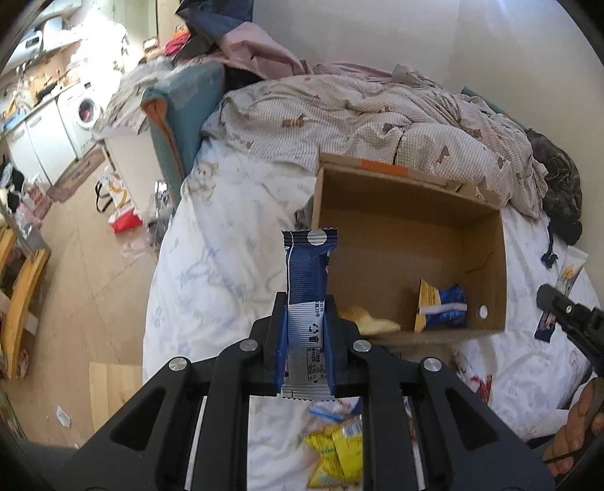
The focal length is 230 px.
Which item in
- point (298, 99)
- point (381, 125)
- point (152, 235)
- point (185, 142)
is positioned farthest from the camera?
point (152, 235)

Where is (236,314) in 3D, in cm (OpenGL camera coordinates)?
(-8.9, -9.7, -29.2)

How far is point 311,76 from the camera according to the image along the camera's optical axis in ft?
1.948

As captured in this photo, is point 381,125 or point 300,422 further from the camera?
point 381,125

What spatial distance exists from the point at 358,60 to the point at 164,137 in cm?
142.8

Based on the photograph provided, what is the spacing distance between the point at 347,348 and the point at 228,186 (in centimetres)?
44.4

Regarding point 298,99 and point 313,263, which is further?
point 298,99

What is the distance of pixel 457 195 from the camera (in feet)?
0.827

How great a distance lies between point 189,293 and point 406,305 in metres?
0.318

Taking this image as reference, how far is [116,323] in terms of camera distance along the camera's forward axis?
0.653m

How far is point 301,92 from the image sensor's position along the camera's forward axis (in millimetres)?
593

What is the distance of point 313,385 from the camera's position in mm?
97

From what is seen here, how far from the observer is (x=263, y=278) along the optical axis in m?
0.335

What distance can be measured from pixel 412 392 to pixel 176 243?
40.4 centimetres

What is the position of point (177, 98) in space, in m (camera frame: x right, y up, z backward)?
(-0.258, 0.296, -0.358)

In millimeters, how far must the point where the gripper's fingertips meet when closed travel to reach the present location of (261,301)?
197

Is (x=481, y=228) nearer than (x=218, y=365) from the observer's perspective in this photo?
No

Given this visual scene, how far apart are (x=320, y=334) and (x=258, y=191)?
0.394 m

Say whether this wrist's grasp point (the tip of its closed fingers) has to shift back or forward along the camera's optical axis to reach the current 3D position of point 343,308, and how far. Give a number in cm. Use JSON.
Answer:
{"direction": "forward", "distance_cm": 17.1}

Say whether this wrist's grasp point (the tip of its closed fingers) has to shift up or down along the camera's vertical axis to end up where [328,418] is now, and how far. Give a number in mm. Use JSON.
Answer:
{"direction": "down", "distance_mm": 157}

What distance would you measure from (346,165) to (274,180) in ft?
0.521

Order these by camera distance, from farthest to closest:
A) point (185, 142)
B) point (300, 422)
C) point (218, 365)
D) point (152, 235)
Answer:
point (152, 235) > point (185, 142) > point (300, 422) > point (218, 365)

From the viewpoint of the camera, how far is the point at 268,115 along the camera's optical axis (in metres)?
0.574

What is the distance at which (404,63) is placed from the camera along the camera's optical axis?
115.2 centimetres

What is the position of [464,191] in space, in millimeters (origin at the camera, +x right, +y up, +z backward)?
(303, 96, -354)

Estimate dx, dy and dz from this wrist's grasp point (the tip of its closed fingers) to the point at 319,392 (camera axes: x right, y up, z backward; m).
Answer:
(0.008, -0.038, 0.036)

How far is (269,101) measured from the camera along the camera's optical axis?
58.8cm
